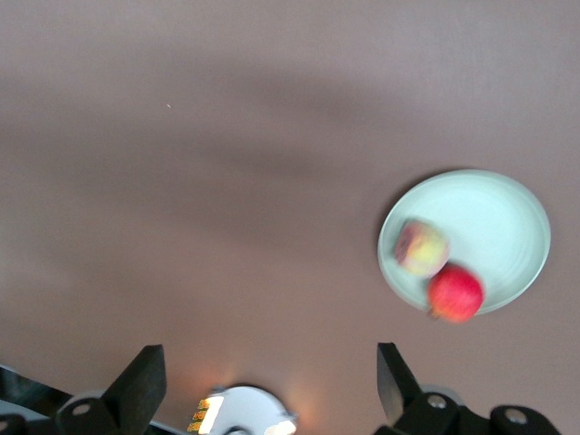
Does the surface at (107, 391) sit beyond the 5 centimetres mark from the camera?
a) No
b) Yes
b)
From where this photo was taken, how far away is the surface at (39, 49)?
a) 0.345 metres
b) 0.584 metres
b)
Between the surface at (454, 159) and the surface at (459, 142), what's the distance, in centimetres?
2.3 centimetres
